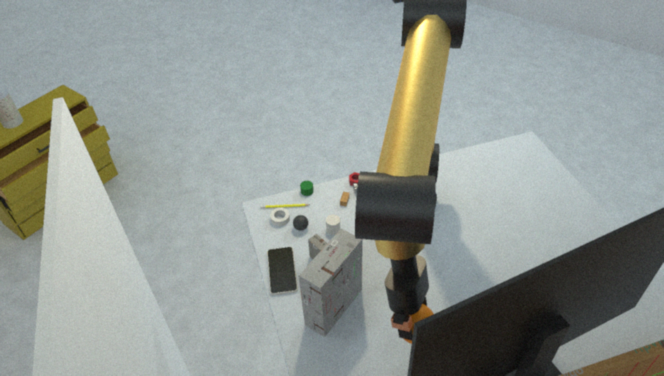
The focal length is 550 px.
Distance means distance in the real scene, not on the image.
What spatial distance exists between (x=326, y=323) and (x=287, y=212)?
0.380 meters

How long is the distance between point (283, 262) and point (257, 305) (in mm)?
1099

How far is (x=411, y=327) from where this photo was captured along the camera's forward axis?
37.10 inches

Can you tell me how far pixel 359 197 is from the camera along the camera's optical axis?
2.583ft

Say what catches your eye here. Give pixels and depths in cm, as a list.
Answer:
- ball (300,222): 145.9 cm
- cylinder (333,224): 144.7 cm
- phone (282,271): 138.5 cm

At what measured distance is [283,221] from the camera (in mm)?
1491

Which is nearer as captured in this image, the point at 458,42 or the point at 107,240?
the point at 458,42

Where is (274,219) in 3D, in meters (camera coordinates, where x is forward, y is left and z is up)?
(1.495, 0.156, -0.086)

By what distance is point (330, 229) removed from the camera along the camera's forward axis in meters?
1.460

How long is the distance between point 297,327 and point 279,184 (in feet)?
5.675

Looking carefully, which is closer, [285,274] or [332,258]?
[332,258]

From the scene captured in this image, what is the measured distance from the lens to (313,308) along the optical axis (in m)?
1.199

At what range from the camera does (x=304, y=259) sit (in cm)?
141.9

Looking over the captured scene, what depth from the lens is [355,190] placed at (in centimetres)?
156.4

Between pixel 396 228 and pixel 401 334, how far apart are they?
250 millimetres

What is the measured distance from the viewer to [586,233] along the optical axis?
1449 mm

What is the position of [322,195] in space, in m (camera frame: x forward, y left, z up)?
(1.580, 0.026, -0.021)
